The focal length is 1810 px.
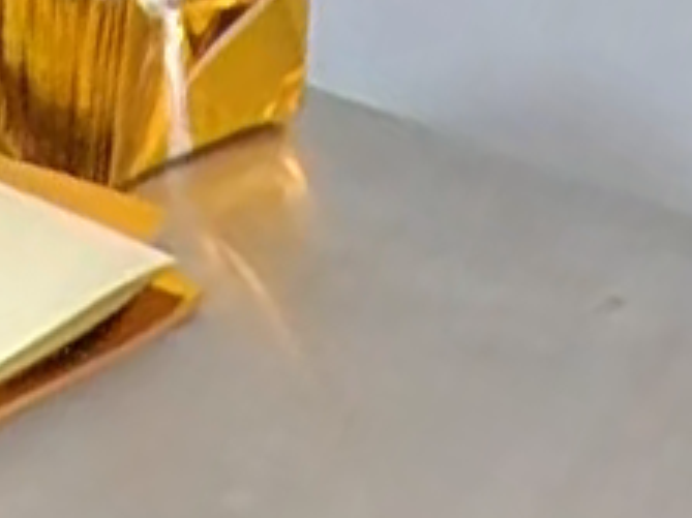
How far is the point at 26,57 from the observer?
1.960 feet

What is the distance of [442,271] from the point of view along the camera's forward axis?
22.25 inches

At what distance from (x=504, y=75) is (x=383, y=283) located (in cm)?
48.4

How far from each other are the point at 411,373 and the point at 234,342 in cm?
5.9

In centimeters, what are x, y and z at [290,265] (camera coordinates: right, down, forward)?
(-1.9, 0.2, 60.6)

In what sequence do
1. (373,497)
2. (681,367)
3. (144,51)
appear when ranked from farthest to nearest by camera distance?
(144,51) > (681,367) > (373,497)

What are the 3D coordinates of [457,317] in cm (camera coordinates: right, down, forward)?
(3.3, 1.8, 54.3)

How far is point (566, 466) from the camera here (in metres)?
0.493

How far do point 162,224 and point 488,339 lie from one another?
107 millimetres

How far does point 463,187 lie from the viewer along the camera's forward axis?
60.2 cm

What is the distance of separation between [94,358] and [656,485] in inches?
6.41

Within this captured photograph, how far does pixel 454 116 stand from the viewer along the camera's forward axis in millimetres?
1104

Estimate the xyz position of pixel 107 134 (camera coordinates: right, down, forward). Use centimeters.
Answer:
(-7.8, -4.1, 59.1)

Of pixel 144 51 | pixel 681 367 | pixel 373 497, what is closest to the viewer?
pixel 373 497

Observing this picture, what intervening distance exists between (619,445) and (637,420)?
12 millimetres

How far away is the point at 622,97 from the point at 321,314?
45.3 cm

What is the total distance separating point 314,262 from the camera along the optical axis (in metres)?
0.599

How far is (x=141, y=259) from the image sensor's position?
555 mm

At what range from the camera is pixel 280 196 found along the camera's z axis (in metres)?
0.638

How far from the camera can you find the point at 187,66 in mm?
621

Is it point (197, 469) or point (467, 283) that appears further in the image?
point (467, 283)

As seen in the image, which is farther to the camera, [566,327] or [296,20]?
[296,20]

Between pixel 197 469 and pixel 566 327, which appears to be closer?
pixel 197 469
